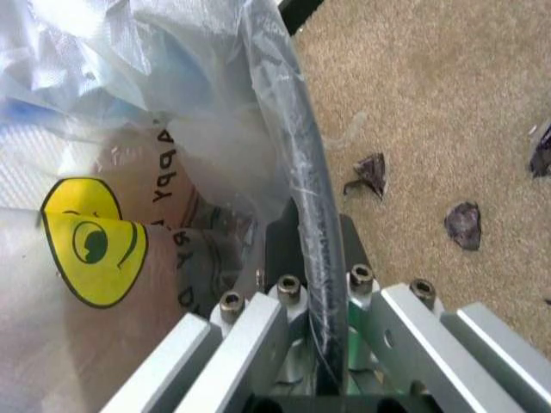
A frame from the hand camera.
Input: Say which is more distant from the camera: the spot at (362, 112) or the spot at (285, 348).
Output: the spot at (362, 112)
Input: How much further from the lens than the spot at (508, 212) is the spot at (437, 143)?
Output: 4.4 centimetres
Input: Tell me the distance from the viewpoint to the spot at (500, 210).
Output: 29.9 centimetres
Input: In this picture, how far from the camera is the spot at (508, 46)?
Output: 31.7 centimetres
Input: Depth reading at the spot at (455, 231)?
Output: 31.6 centimetres
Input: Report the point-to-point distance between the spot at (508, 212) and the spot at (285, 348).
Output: 32.3 centimetres
